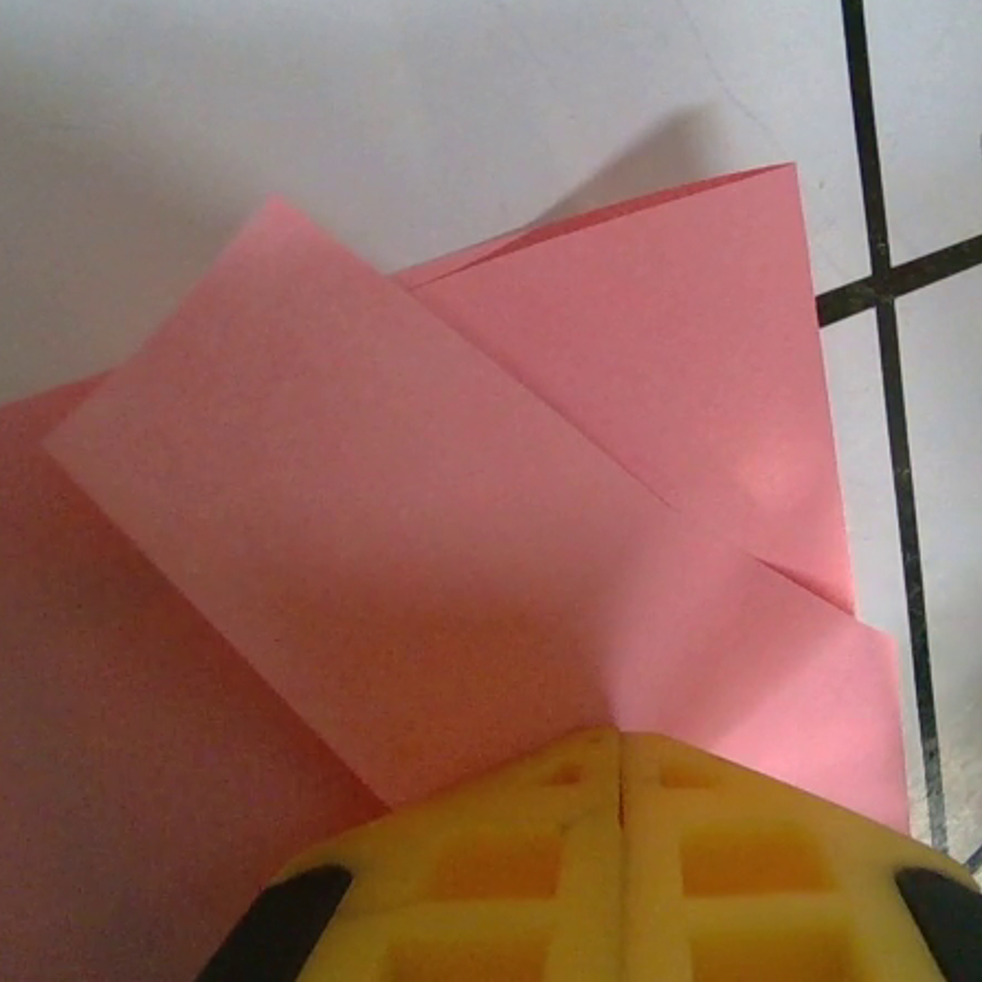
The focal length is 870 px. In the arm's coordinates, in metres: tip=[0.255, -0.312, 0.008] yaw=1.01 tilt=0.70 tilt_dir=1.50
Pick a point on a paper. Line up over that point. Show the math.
Paper: pixel (451, 581)
Where the gripper would land: (603, 772)
Offset right in the image ≈ -0.018 m
Offset up in the image ≈ 0.025 m
Image right, in the arm's axes = (cos(yaw), sin(yaw)) = (cos(1.01), sin(1.01)) = (0.532, 0.847)
Image up, in the arm's axes = (-sin(yaw), cos(yaw)) = (-0.847, 0.532)
Move = offset right * image right + offset up * image up = -0.018 * (0.532, 0.847) + 0.025 * (-0.847, 0.532) = (-0.031, -0.002) m
New position = tip + move = (0.255, -0.312) + (-0.031, -0.002) = (0.224, -0.314) m
Length of the move = sqrt((-0.031)^2 + (-0.002)^2) = 0.031 m
Lined up to begin with (within 0.02 m)? 0.031 >= 0.02, so no
